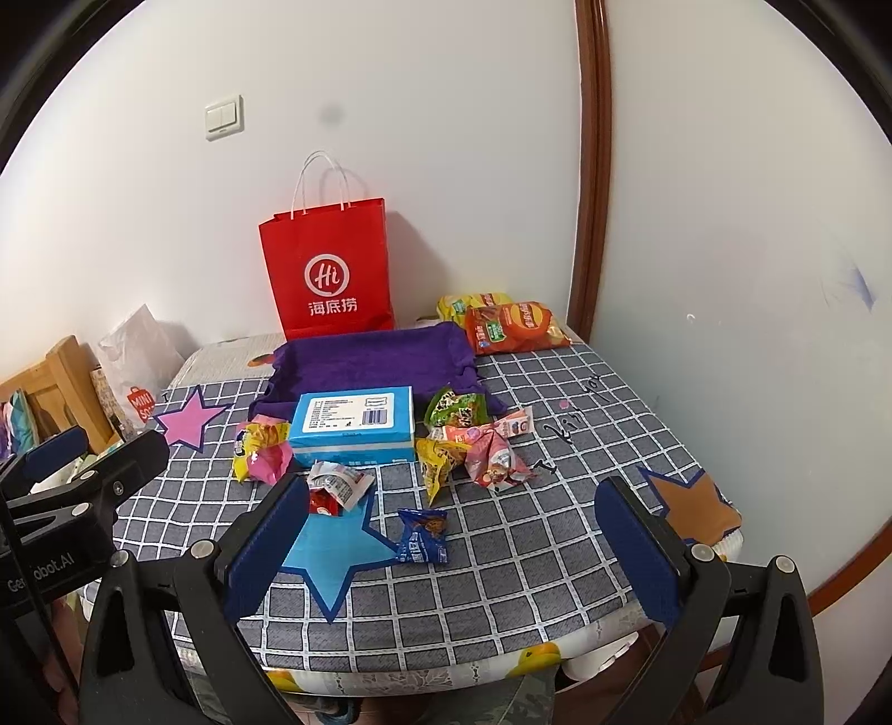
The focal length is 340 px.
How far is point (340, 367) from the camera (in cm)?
59.6
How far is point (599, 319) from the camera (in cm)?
81.0
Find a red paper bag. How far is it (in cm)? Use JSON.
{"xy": [326, 255], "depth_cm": 55.4}
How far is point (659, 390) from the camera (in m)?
0.625
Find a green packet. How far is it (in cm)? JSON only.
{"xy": [450, 409], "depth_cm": 43.5}
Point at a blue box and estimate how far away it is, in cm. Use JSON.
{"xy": [345, 426], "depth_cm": 39.3}
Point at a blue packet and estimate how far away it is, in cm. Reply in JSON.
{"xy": [422, 542], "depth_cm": 31.0}
